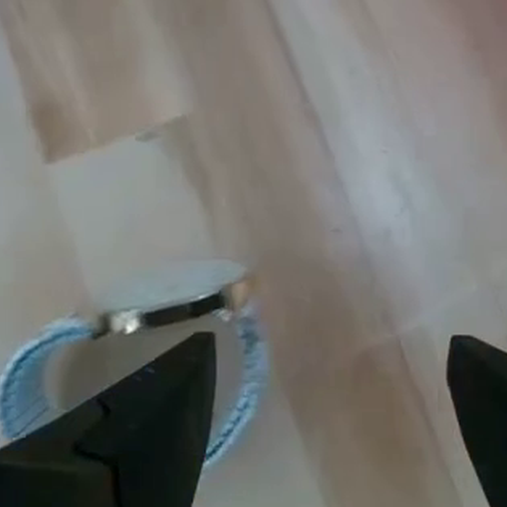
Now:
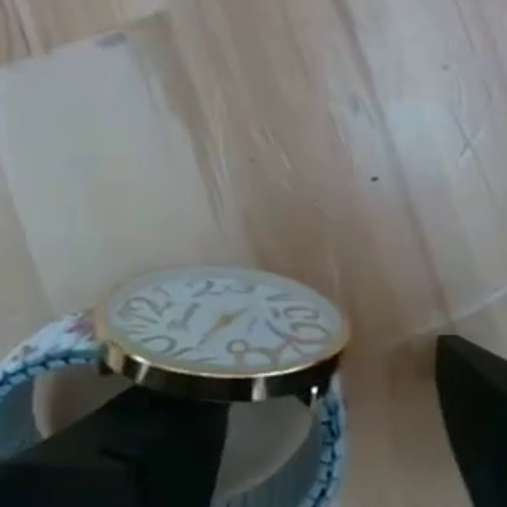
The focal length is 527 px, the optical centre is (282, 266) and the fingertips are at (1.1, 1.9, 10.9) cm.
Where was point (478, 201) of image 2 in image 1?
[415, 246]
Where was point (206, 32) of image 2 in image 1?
[214, 130]
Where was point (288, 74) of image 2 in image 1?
[272, 157]
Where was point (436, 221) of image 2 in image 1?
[383, 260]
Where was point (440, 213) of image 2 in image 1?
[386, 254]
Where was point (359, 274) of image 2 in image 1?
[326, 299]
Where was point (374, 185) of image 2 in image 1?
[335, 235]
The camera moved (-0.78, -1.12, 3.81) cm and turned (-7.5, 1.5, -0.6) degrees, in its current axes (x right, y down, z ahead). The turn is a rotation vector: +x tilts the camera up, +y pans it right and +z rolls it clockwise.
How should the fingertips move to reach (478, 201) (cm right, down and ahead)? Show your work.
Match in image 1: (415, 246)
Lens distortion: small
Corrected for the turn = (415, 246) rotated by (7.5, -1.5, 0.6) degrees = (403, 178)
Disparity in x = 403 − 478 = -75 px
Pixels from centre = 403 − 282 = 121 px
Depth = (focal length × move right − pixels from centre × move ahead) ÷ disparity = (527 × (-0.78) − 121 × 3.81) ÷ (-75) = (-411.06 − 461.01) ÷ (-75) = -872.07 ÷ (-75) = 11.6 cm
Right of the camera = (x − centre x) × depth ÷ focal length = (478 − 282) × 11.6 ÷ 527 = 4.3 cm
Down from the camera = (y − centre y) × depth ÷ focal length = (201 − 266) × 11.6 ÷ 527 = -1.4 cm
From the fingertips = (right, down, depth) − fingertips = (4.3, -1.4, 11.6) − (1.1, 1.9, 10.9) = (3.2, -3.3, 0.7) cm
Between the fingers? no
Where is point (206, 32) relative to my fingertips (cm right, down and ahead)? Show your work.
Match in image 1: (214, 130)
Lens distortion: small
Corrected for the turn = (214, 130) rotated by (7.5, -1.5, 0.6) degrees = (198, 52)
Disparity in y = 52 − 32 = 20 px
Pixels from centre = 52 − 266 = -214 px
Depth = (focal length × move down − pixels from centre × move ahead) ÷ disparity = (527 × (-1.12) − (-214) × 3.81) ÷ 20 = (-590.24 − (-815.34)) ÷ 20 = 225.1 ÷ 20 = 11.3 cm
Right of the camera = (x − centre x) × depth ÷ focal length = (206 − 282) × 11.3 ÷ 527 = -1.6 cm
Down from the camera = (y − centre y) × depth ÷ focal length = (32 − 266) × 11.3 ÷ 527 = -5.0 cm
From the fingertips = (right, down, depth) − fingertips = (-1.6, -5.0, 11.3) − (1.1, 1.9, 10.9) = (-2.7, -6.9, 0.4) cm
Between the fingers? no
